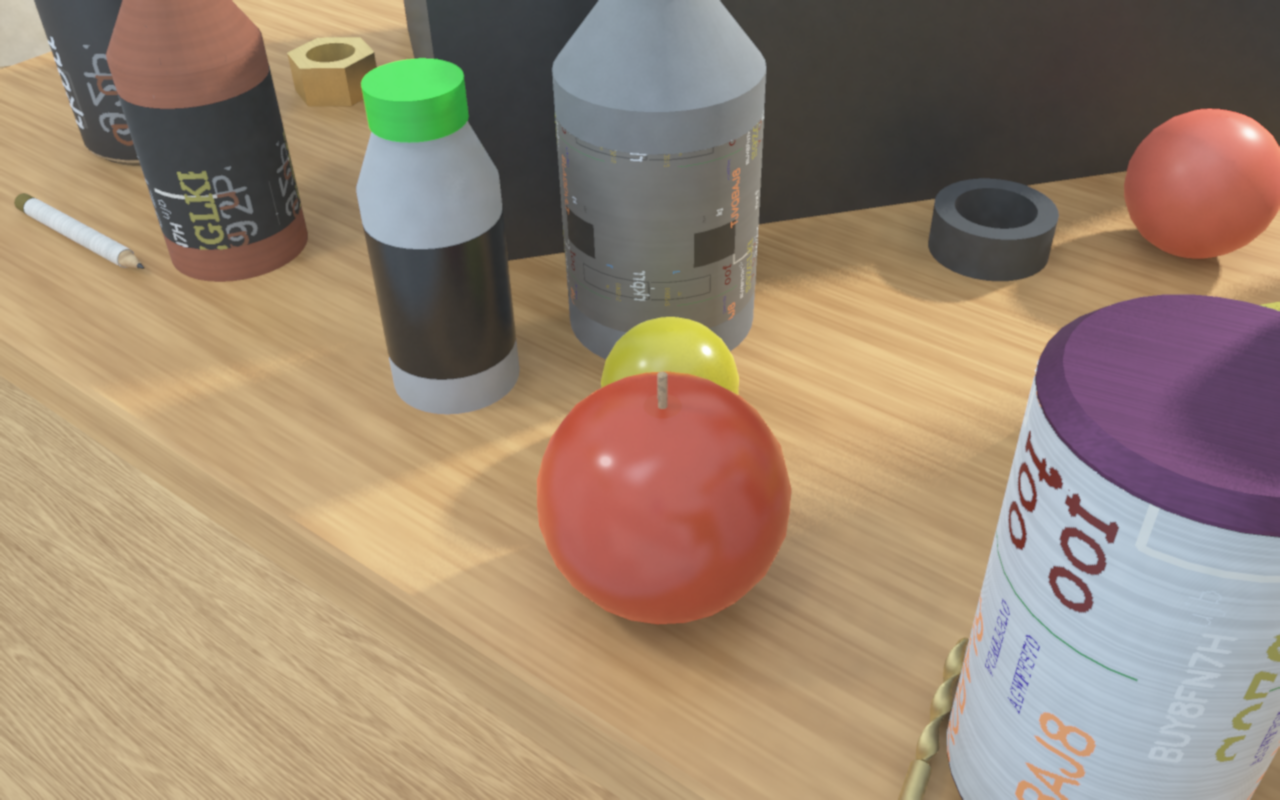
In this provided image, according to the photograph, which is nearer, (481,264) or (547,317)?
(481,264)

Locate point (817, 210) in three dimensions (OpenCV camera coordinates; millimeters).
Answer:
(75, -80, 493)

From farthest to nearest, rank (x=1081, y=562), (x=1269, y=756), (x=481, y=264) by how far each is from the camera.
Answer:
1. (x=481, y=264)
2. (x=1269, y=756)
3. (x=1081, y=562)

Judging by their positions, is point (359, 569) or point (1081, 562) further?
point (359, 569)

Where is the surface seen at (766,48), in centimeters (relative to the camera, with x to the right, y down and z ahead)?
(4.8, -13.3, 44.2)

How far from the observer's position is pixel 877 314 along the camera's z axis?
0.438 m

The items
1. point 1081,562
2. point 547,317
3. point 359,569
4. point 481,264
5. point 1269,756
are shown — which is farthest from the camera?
point 547,317

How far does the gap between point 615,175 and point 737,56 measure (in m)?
0.053

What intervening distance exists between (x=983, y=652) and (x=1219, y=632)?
0.192ft

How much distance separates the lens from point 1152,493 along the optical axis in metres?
0.192

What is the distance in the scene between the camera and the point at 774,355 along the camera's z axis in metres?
0.420

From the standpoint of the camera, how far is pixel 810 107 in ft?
1.516

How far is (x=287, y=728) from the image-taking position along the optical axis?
3.943ft

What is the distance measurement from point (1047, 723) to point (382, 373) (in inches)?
10.30

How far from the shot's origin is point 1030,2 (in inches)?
17.98

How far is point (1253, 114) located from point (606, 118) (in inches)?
12.86

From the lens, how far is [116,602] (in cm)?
133.9

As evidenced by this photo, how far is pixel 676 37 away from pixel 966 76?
0.170m

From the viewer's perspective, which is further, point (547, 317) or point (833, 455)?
point (547, 317)

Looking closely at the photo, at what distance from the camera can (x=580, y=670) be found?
0.313 meters

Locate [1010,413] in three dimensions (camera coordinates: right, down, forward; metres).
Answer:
(0.125, 0.005, 0.392)

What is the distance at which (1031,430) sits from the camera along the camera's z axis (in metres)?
0.218

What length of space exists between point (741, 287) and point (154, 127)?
0.724 feet
